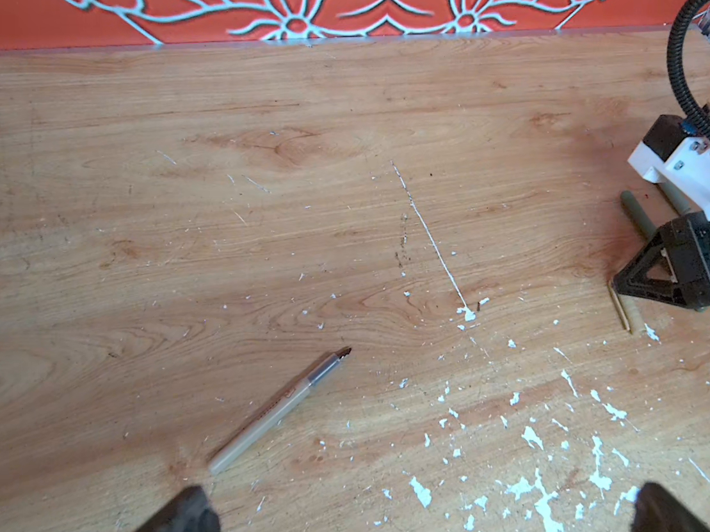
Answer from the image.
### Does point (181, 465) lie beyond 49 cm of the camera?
No

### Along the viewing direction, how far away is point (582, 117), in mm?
507 mm

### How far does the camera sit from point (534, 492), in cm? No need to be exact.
31 cm

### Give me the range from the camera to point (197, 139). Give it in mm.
455 mm

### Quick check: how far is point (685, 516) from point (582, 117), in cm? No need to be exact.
54 cm

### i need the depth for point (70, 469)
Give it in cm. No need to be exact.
31 cm

